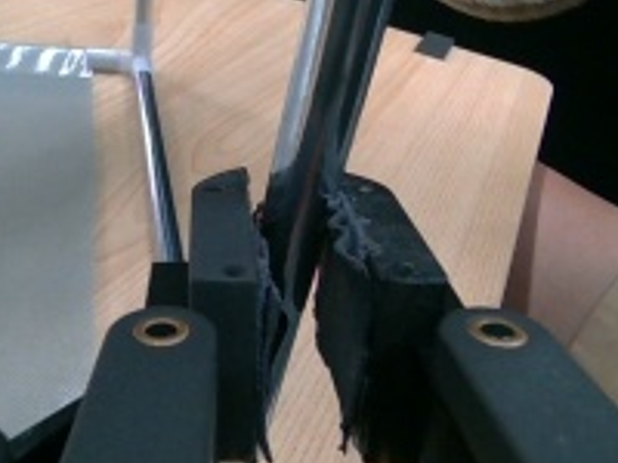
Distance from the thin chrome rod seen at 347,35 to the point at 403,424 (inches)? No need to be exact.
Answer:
Straight line: 2 in.
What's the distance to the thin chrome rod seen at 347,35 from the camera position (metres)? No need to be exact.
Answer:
About 0.09 m.
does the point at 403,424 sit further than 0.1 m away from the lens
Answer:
no
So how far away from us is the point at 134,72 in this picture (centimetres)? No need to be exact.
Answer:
About 34 cm.
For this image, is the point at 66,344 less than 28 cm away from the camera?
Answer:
yes
